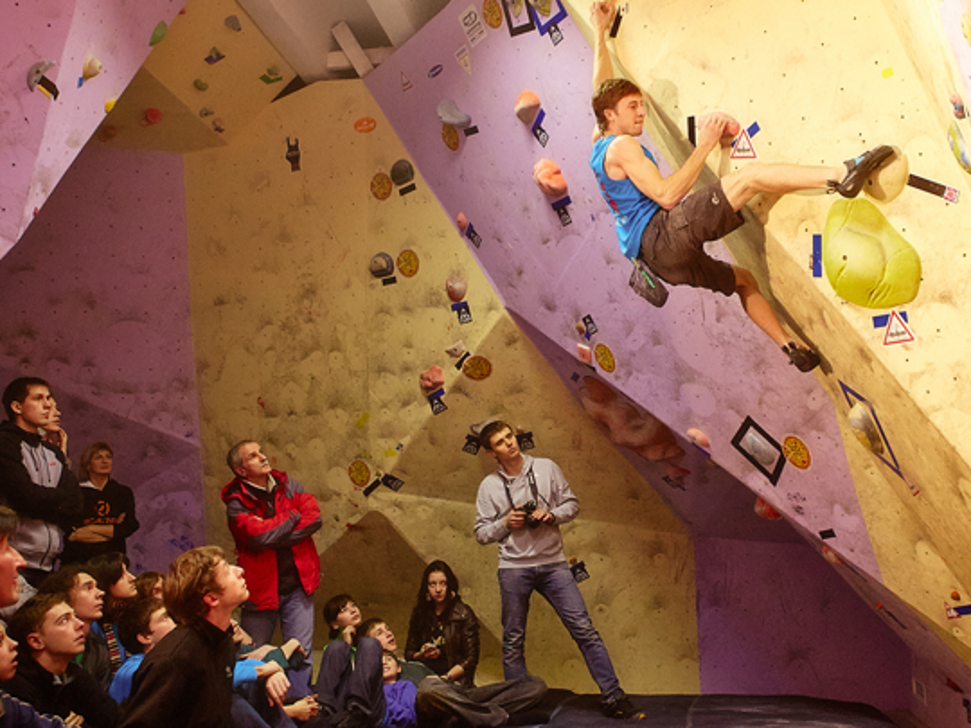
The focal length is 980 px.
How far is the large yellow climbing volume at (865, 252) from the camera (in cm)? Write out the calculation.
Edge pixels: (868, 199), (868, 308)
True size ≈ 29.6 cm
Size in the image = 308 − 199 = 109 px
Depth = focal length × true size / size in the image = 980 × 29.6 / 109 = 266.1 cm
